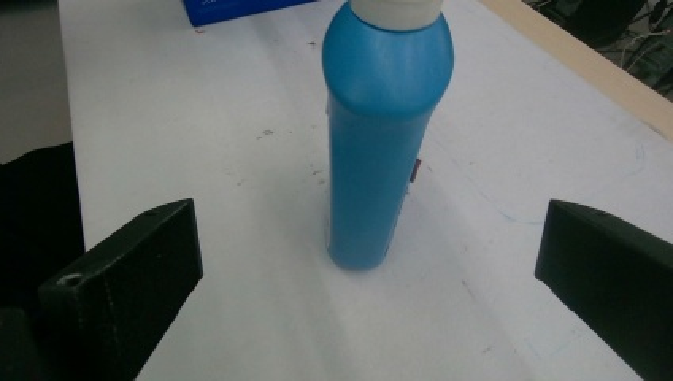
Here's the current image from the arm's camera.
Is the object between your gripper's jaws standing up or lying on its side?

standing upright

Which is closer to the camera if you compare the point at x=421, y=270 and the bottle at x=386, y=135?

The bottle at x=386, y=135

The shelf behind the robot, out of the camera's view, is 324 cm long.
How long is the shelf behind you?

324 cm

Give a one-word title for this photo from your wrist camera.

Bottle

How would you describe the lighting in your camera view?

rather dim and soft

